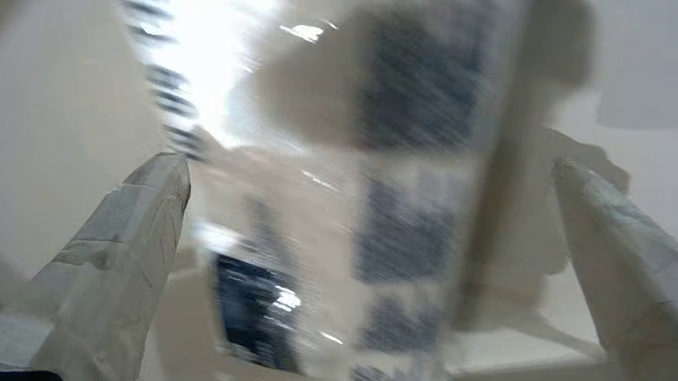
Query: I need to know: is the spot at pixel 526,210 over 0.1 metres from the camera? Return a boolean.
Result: true
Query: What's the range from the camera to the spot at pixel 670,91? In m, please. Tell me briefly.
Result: About 0.150 metres from the camera.
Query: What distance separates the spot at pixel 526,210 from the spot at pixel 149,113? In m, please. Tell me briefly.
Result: Just about 0.161 metres.
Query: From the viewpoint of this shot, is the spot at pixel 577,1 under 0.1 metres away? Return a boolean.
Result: false
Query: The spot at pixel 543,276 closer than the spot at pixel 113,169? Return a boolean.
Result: true
